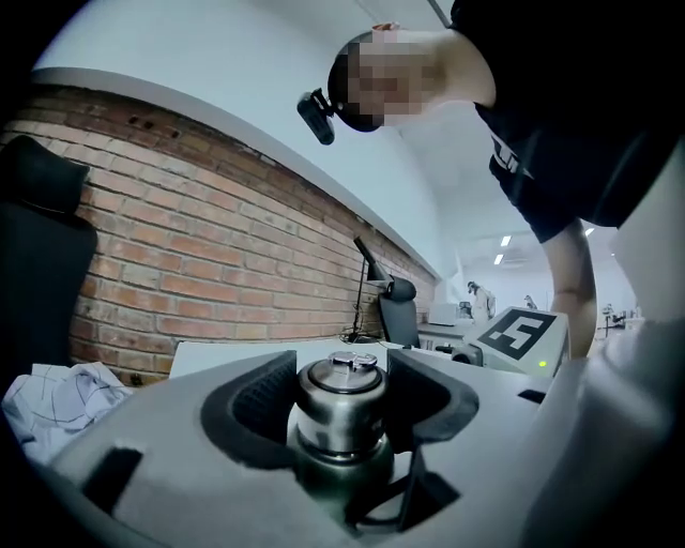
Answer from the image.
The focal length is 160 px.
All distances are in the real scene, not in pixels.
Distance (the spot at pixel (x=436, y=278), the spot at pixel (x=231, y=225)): 8.9 feet.
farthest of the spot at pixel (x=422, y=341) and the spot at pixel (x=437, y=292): The spot at pixel (x=437, y=292).
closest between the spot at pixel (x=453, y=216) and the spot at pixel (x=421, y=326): The spot at pixel (x=421, y=326).
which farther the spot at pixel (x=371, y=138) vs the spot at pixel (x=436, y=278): The spot at pixel (x=436, y=278).
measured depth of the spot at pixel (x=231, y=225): 1.5 feet.
